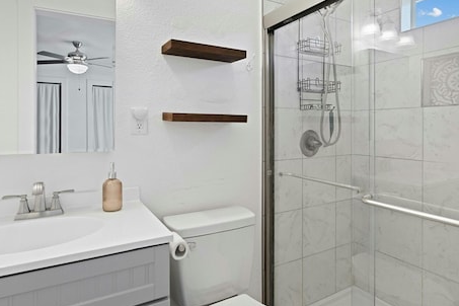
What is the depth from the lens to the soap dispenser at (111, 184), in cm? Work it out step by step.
Edge pixels: (112, 162), (112, 212)
Physical span across the view: about 21.0 cm
Span in pixels = 212 - 162 = 50 px
Focal length: about 300 px
Distance = focal length * physical span / span in pixels = 300 * 21.0 / 50 = 126.0 cm
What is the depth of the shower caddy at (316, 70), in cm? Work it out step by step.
Edge pixels: (316, 37), (315, 110)
Physical span across the view: about 38.6 cm
Span in pixels = sqrt((316 - 315)^2 + (110 - 37)^2) = 73 px
Distance = focal length * physical span / span in pixels = 300 * 38.6 / 73 = 158.6 cm
